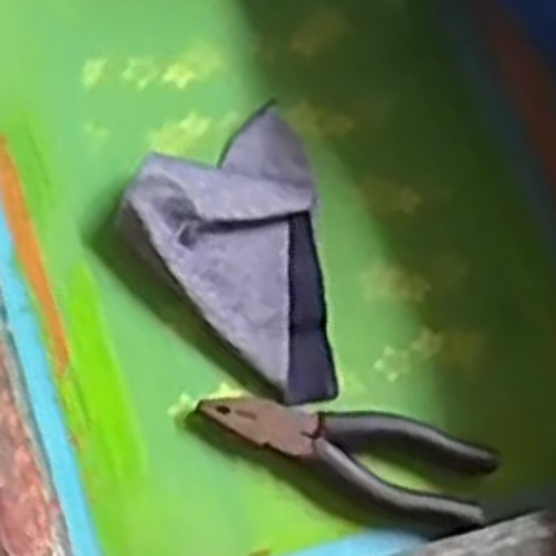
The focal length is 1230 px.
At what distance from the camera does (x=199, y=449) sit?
61.6 centimetres

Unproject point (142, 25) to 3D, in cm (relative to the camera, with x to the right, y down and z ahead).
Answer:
(-7.5, -13.8, 69.1)

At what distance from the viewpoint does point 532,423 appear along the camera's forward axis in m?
0.640

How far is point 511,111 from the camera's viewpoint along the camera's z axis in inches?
26.94

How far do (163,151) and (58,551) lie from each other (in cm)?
22.1

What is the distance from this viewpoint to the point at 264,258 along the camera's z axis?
2.099 feet

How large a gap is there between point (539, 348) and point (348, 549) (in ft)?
0.484

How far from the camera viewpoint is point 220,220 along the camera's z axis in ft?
2.101

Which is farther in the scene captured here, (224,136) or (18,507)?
(224,136)

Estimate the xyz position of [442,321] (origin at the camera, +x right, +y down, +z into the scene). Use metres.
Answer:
(0.084, 0.024, 0.656)

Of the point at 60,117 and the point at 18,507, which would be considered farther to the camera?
the point at 60,117

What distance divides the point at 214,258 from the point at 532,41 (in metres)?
0.199

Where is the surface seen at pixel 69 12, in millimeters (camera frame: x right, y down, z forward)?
(-116, -146, 690)

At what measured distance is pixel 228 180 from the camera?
656 mm

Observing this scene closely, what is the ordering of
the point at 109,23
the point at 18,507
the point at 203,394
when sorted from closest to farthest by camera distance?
the point at 18,507 < the point at 203,394 < the point at 109,23

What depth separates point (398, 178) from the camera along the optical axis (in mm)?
690

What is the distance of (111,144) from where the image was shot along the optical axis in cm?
66.1

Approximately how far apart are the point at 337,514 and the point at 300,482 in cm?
2.4

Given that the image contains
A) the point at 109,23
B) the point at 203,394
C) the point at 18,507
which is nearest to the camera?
the point at 18,507

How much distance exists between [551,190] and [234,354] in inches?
7.41

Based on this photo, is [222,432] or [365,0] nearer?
[222,432]

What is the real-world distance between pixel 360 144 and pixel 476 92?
67mm

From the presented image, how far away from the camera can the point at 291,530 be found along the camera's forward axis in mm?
606
